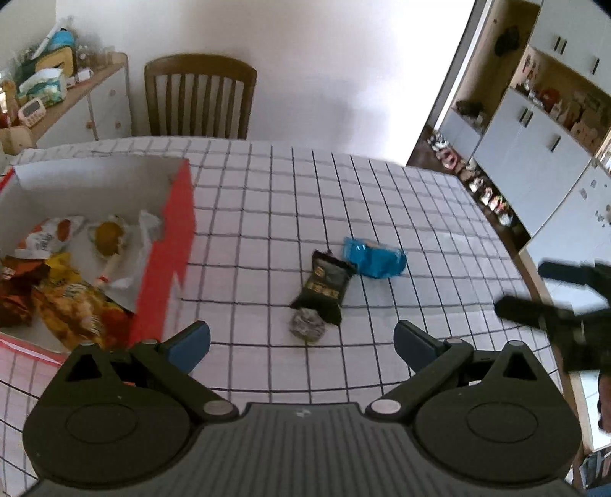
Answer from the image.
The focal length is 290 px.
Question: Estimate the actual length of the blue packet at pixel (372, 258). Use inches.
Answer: 3.1

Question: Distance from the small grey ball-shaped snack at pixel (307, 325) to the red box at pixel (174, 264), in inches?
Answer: 5.4

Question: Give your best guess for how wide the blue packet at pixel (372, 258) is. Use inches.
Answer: 1.7

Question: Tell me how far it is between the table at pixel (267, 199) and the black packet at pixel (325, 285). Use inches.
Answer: 6.6

